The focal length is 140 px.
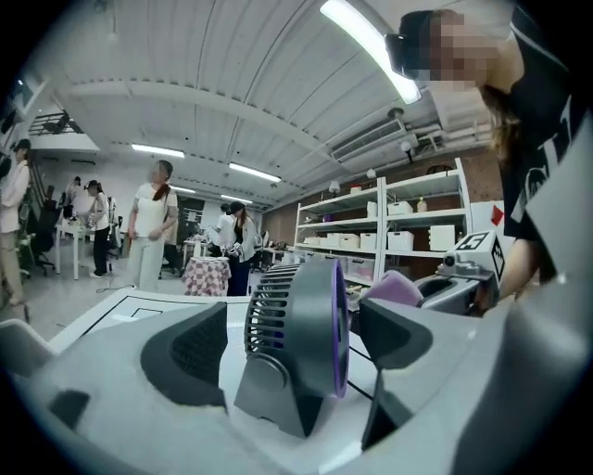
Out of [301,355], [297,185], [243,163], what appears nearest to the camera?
[301,355]

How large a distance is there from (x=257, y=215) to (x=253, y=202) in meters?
0.701

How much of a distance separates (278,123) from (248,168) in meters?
1.236

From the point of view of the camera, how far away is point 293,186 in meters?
4.479

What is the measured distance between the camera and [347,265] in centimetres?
198.2

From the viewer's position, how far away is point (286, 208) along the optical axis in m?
5.365

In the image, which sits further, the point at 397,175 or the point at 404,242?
the point at 397,175

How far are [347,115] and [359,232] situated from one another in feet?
6.564

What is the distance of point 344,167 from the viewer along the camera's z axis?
2615 millimetres

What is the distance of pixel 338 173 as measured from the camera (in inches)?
134.28

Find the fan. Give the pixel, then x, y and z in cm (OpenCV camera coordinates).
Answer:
[297,343], at (0.1, 8.0, 8.5)

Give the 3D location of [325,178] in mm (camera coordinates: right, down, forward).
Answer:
(816, -1531, 3791)

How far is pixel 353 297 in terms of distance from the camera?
168.5 centimetres

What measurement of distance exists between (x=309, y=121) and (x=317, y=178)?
1.984 m

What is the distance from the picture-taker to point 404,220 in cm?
148.1

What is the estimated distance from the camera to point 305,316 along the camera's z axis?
95 mm

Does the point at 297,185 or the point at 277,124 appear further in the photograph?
the point at 297,185

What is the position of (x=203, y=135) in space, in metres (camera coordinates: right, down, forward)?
(-1.880, -1.941, 2.168)
